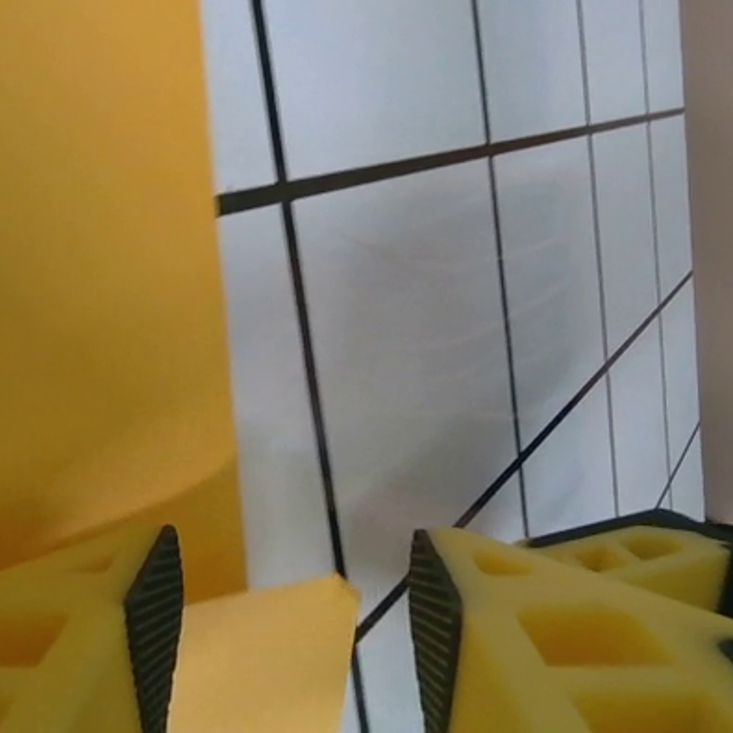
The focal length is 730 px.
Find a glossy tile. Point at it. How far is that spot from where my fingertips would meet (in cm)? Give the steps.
Where the fingertips would meet: pixel (296, 559), depth ≈ 9.4 cm
Glossy tile: pixel (285, 528), depth ≈ 14.5 cm
Ahead = object depth - fingertip depth = 14.5 - 9.4 = 5.1 cm
Right of the fingertips ≈ -0.1 cm
Down from the fingertips ≈ 1.3 cm
Straight-line distance = √(ahead² + right² + down²) = √(5.1² + (-0.1)² + 1.3²) = 5.3 cm
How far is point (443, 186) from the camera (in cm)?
19.7
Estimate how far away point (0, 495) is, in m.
0.10
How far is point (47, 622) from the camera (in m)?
0.07
